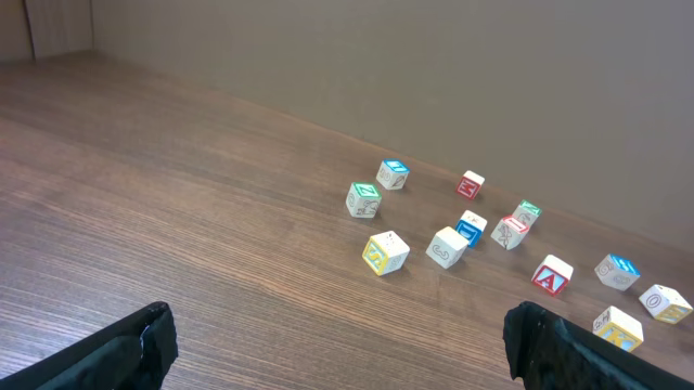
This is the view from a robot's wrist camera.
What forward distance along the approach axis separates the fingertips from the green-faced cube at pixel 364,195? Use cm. 29.2 cm
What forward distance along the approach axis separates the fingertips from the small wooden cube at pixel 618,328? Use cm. 17.9 cm
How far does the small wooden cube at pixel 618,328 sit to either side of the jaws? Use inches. 10.4 in to the right
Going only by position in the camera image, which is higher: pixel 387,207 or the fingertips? pixel 387,207
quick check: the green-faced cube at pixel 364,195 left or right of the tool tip right
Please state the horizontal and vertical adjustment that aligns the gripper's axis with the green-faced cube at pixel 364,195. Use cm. 1.9 cm to the right; 10.5 cm down
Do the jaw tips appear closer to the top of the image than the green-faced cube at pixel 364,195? no
